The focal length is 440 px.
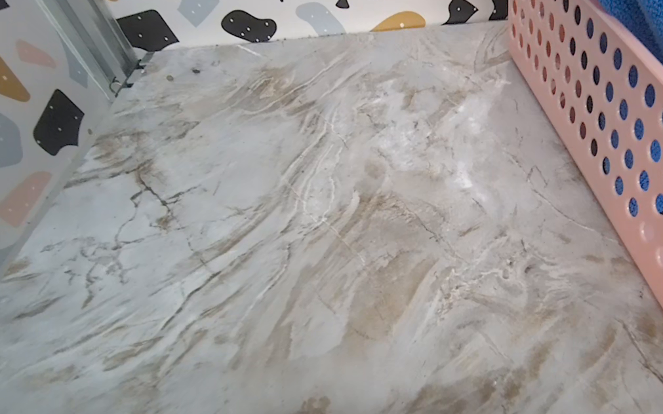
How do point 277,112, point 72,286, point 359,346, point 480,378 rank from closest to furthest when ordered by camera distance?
point 480,378 < point 359,346 < point 72,286 < point 277,112

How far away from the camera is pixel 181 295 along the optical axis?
243 mm

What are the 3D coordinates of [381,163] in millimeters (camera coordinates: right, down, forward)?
(33, -24, 280)

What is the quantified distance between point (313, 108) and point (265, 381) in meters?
0.196

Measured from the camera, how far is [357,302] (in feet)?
0.696

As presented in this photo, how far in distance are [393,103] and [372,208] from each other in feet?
0.327

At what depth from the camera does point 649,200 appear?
0.160m

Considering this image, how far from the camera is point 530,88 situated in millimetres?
295

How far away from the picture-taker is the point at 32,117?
1.328 ft

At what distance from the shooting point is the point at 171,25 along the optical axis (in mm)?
462

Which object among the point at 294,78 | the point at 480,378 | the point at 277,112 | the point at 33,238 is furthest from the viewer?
the point at 294,78

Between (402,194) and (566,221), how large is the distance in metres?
0.093

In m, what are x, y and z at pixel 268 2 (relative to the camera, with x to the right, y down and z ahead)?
(-0.048, -0.166, 0.436)

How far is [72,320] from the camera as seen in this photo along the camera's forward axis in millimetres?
249

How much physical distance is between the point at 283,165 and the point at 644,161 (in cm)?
20.8

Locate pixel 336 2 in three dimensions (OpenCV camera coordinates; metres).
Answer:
(0.011, -0.170, 0.428)

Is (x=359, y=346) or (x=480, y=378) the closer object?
(x=480, y=378)

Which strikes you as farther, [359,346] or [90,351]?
[90,351]

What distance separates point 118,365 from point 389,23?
343 millimetres

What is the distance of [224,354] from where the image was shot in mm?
211

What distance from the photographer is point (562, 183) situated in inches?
9.03

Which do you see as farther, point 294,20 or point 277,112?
point 294,20

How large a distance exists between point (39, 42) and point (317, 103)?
0.768ft
